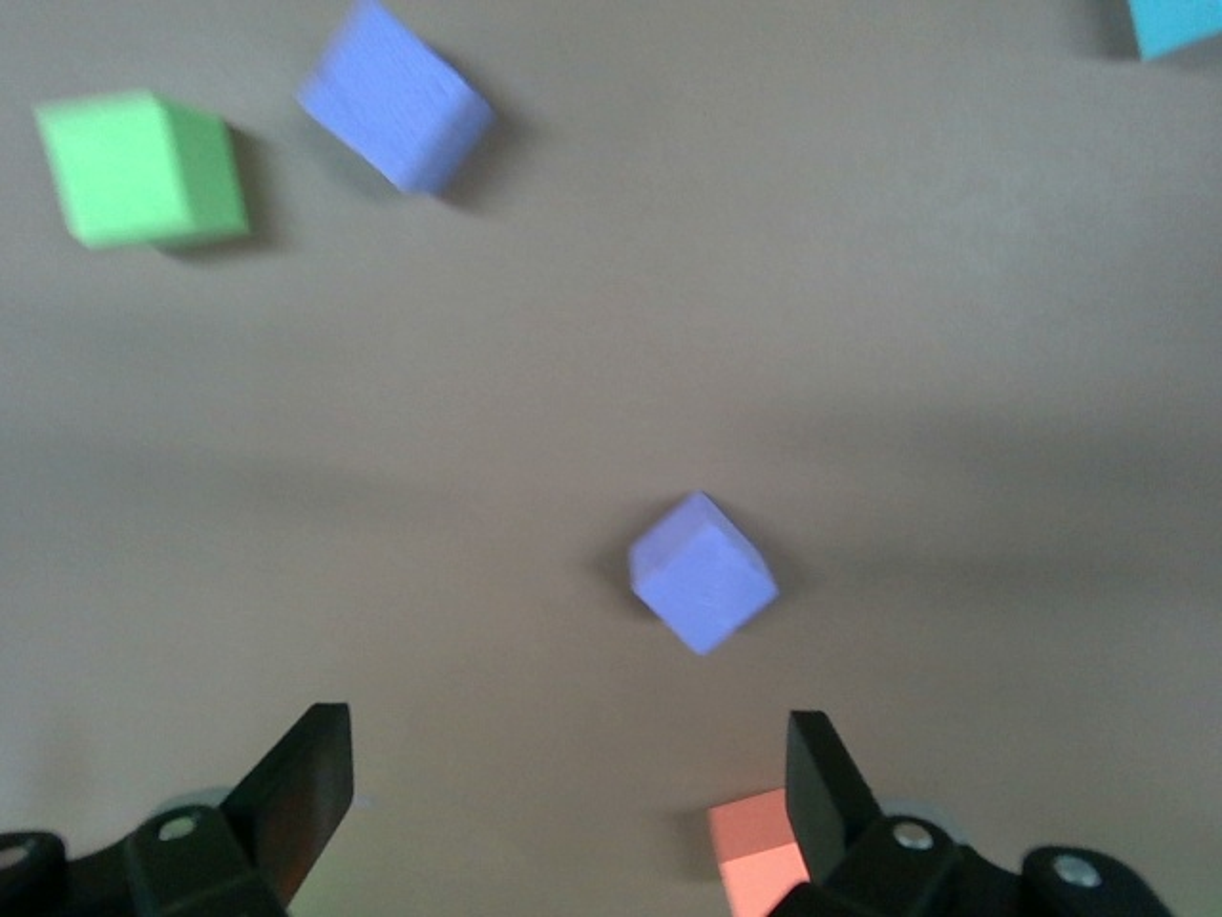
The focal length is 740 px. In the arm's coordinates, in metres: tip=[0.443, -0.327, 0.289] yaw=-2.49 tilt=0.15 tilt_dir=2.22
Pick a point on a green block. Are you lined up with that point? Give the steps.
Green block: pixel (144, 170)
Where the gripper would land: (599, 456)
Offset right in the image ≈ -0.214 m
Offset up in the image ≈ 0.160 m
Image right, in the arm's axes = (cos(yaw), sin(yaw)) = (cos(-2.49), sin(-2.49)) = (-0.795, -0.606)
Image up, in the arm's axes = (-sin(yaw), cos(yaw)) = (0.606, -0.795)
Move = offset right × image right + offset up × image up = -0.214 × (-0.795, -0.606) + 0.160 × (0.606, -0.795) = (0.267, 0.002) m
New position = tip + move = (0.443, -0.327) + (0.267, 0.002) = (0.710, -0.325) m
Distance to move = √(0.267² + 0.002²) = 0.267 m
Lined up (within 0.02 m)? 0.267 ≥ 0.02, so no
